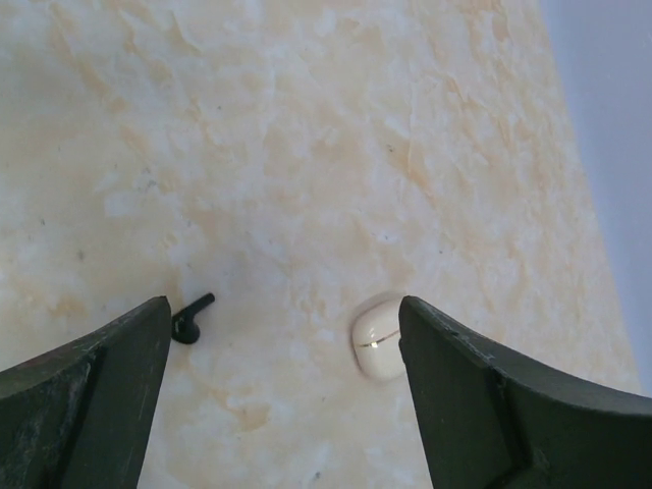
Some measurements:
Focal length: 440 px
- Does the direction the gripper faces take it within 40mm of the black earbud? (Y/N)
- N
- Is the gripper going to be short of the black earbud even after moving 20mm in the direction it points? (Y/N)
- Y
